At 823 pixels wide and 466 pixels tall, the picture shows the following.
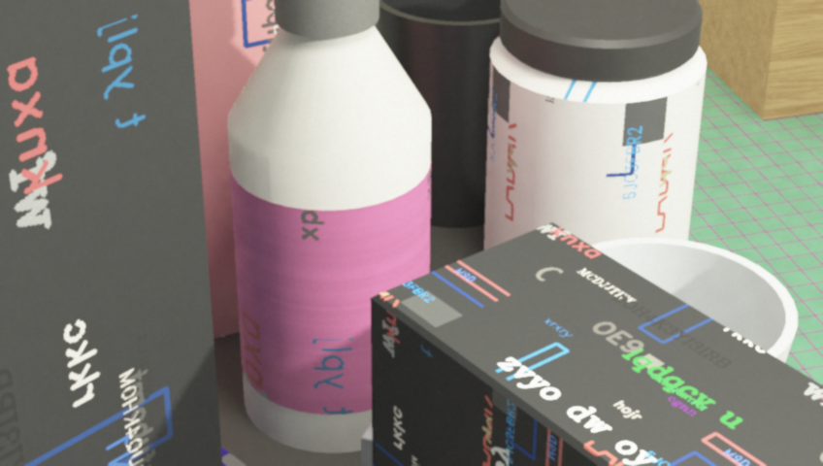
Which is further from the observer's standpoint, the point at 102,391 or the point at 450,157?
the point at 450,157

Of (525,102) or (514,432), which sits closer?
(514,432)

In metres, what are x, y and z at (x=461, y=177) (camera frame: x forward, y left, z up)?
(0.613, -0.019, 0.021)

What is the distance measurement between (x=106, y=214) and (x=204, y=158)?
297 mm

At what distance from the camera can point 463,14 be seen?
0.637 m

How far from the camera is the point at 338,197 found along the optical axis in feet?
1.516

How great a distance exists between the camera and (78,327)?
234mm

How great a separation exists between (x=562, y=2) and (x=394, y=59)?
0.096 meters

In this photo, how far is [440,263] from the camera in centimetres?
60.6

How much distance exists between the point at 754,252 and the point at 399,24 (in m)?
1.590

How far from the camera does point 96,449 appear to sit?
246 mm

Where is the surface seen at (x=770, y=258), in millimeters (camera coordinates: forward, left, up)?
(2092, -462, -33)

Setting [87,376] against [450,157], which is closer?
[87,376]

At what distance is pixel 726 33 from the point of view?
2.501 meters

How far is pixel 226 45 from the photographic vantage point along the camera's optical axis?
51.0 cm

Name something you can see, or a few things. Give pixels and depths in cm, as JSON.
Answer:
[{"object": "bottle", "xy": [323, 216], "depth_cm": 46.5}]

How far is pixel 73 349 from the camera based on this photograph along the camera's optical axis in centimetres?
23.5
